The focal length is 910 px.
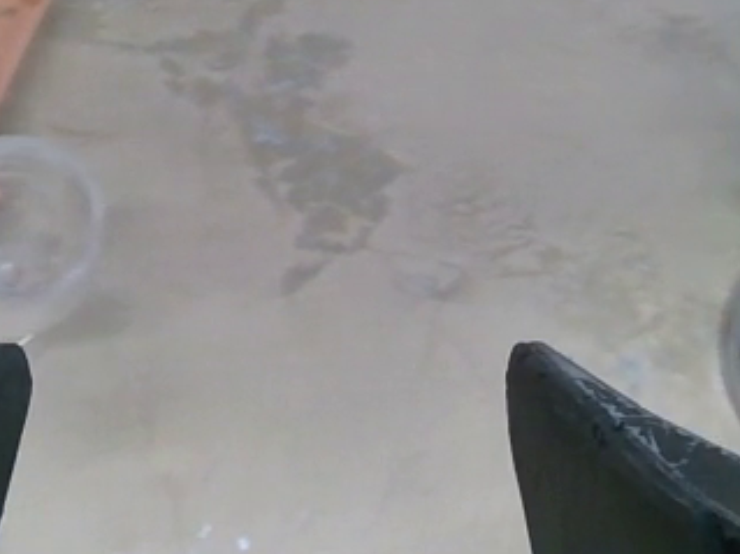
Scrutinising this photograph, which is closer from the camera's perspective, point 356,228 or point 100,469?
point 100,469

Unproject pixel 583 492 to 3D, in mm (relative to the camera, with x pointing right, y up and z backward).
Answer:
(25, -26, -112)

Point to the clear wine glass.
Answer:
(17,221)

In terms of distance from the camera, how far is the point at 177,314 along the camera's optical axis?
19.69 inches

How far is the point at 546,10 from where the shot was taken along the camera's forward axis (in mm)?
656

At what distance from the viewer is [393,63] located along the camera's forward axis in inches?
23.32

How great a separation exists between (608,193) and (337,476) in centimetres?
28.2

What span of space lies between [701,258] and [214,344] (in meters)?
0.367

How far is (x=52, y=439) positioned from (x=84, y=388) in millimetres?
30

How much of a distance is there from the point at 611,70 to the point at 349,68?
21.3 centimetres

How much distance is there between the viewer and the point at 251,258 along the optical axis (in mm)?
524

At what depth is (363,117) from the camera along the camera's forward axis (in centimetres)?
57.4

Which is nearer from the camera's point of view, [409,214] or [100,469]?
[100,469]

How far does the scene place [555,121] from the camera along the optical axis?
0.639 m

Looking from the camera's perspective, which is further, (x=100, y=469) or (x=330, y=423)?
(x=330, y=423)

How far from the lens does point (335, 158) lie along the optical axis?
560 millimetres

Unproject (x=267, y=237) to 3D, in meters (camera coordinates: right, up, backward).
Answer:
(-0.061, 0.024, -0.531)

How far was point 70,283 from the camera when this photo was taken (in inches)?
12.27
